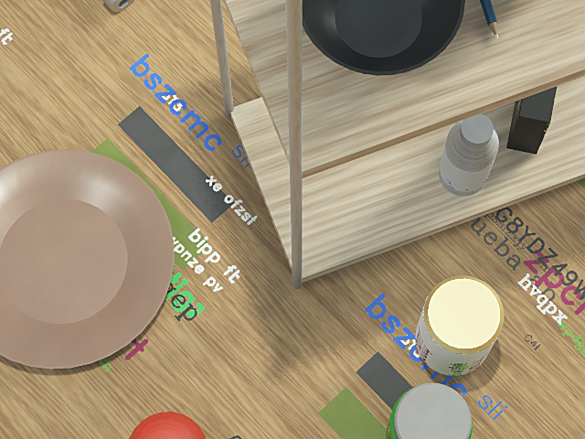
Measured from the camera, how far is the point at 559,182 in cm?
147.5

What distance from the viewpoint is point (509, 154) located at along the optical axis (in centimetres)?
148.4

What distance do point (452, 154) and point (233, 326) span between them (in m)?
0.28

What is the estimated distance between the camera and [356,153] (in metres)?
1.15

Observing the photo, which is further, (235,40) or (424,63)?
(235,40)

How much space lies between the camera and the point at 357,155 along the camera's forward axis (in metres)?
1.16

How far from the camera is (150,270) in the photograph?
1453 mm

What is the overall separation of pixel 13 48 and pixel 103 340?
0.34 meters

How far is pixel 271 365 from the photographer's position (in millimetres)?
1437

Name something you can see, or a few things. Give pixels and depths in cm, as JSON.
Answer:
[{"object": "bottle", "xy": [468, 155], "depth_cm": 137.8}]

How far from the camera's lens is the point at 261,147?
1.49 m

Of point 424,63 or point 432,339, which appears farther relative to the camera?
point 432,339

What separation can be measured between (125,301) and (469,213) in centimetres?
35.4

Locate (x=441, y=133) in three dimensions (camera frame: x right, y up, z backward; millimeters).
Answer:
(152, 88, -1491)

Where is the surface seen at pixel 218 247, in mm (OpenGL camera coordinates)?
(-74, -28, -1474)

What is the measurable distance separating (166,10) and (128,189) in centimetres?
20.9

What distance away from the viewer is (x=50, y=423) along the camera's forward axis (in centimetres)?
142.1

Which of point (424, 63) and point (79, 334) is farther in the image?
point (79, 334)
